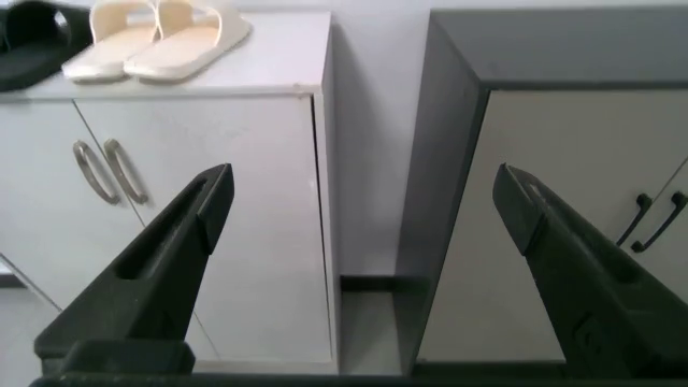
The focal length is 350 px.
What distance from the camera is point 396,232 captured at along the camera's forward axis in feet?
3.468

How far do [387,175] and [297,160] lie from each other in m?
0.453

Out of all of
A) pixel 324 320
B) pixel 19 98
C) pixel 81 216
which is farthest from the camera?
pixel 324 320

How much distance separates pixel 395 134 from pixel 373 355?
1.999 feet

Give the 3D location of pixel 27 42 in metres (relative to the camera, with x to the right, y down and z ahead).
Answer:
(-0.435, -0.206, 0.485)

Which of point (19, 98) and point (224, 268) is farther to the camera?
point (224, 268)

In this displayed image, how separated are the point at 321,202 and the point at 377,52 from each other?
1.124 feet

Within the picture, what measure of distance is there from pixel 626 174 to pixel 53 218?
0.937m

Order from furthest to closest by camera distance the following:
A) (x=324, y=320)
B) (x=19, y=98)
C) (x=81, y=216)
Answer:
1. (x=324, y=320)
2. (x=81, y=216)
3. (x=19, y=98)

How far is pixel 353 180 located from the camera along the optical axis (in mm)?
905

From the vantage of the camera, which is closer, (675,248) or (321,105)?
(321,105)

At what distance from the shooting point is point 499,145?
0.490 metres

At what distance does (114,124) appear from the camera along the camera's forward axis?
454 mm

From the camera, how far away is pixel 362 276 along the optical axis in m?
1.093

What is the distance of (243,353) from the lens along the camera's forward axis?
40.25 inches

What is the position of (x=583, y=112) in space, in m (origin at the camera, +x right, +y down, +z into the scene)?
(0.323, -0.104, 0.456)

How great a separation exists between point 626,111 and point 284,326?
0.793m

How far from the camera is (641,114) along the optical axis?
45.8 centimetres

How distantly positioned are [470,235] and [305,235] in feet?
0.931

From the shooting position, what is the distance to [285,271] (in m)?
0.692

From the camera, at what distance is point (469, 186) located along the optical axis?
0.537 m

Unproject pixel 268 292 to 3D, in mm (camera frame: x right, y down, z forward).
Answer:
(-156, 224, 763)

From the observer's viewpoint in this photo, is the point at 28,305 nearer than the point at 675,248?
No
